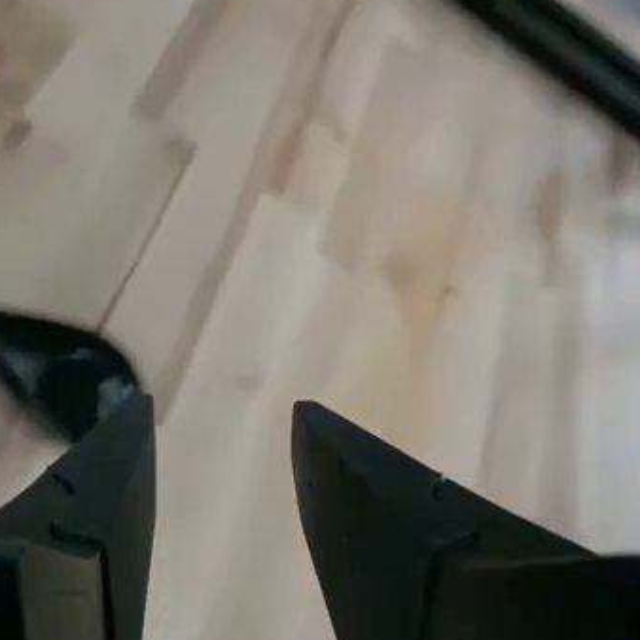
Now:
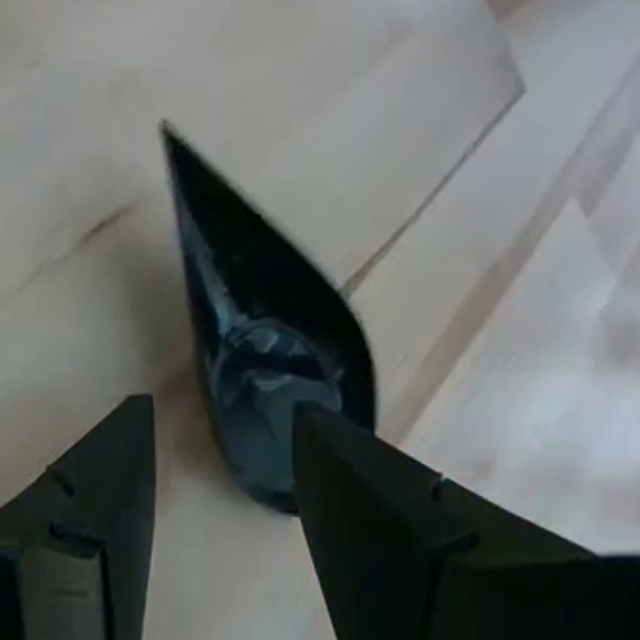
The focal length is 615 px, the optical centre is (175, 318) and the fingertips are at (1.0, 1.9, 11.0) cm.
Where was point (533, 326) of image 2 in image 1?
[259, 279]
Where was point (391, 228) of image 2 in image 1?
[122, 273]
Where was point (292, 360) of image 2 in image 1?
[83, 367]
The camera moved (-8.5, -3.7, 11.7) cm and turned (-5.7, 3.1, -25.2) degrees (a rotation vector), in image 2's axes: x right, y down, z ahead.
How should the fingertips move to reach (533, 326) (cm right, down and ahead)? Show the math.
In image 1: (259, 279)
Lens distortion: small
Without the rotation = (259, 279) rotated by (5.7, -3.1, 25.2) degrees = (249, 252)
Shift in x = 249 - 533 = -284 px
Pixels from centre = 249 - 175 = 74 px
Depth = (focal length × move right - pixels from centre × move ahead) / shift = (615 × (-8.5) - 74 × 11.7) / (-284) = (-5227.5 - 865.8) / (-284) = -6093.3 / (-284) = 21.5 cm
Right of the camera = (x - centre x) × depth / focal length = (533 - 175) × 21.5 / 615 = 12.5 cm
Down from the camera = (y - centre y) × depth / focal length = (326 - 318) × 21.5 / 615 = 0.3 cm
From the fingertips = (right, down, depth) - fingertips = (12.5, 0.3, 21.5) - (1.0, 1.9, 11.0) = (11.5, -1.6, 10.5) cm
Would the fingertips close on that exact spot? no
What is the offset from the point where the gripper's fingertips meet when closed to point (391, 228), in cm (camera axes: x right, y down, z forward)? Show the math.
In image 1: (122, 273)
Lens distortion: small
Without the rotation = (122, 273) rotated by (5.7, -3.1, 25.2) degrees = (127, 186)
Shift in x = 127 - 391 = -264 px
Pixels from centre = 127 - 175 = -48 px
Depth = (focal length × move right - pixels from centre × move ahead) / shift = (615 × (-8.5) - (-48) × 11.7) / (-264) = (-5227.5 - (-561.6)) / (-264) = -4665.9 / (-264) = 17.7 cm
Right of the camera = (x - centre x) × depth / focal length = (391 - 175) × 17.7 / 615 = 6.2 cm
Down from the camera = (y - centre y) × depth / focal length = (228 - 318) × 17.7 / 615 = -2.6 cm
From the fingertips = (right, down, depth) - fingertips = (6.2, -2.6, 17.7) - (1.0, 1.9, 11.0) = (5.2, -4.5, 6.7) cm
Would the fingertips close on that exact spot? no
